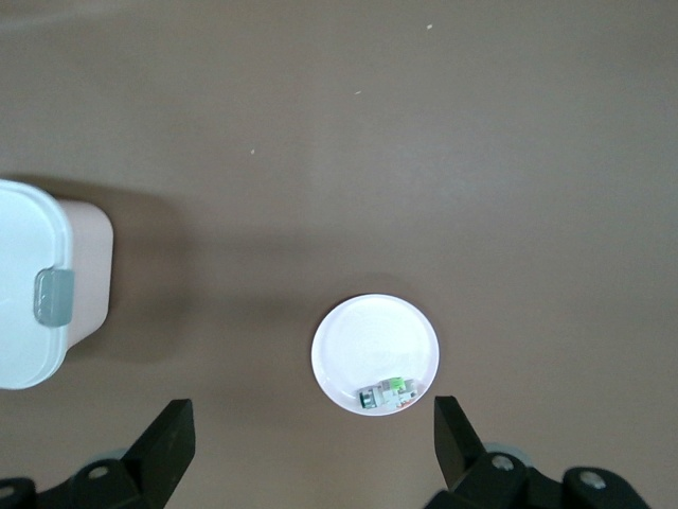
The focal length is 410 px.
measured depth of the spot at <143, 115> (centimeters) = 57.3
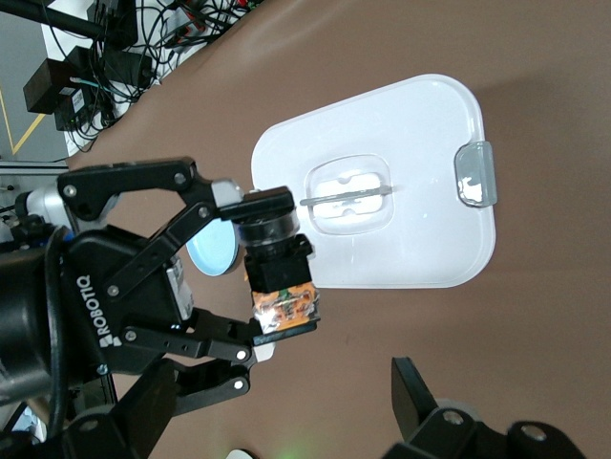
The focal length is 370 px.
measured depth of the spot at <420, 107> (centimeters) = 40.1
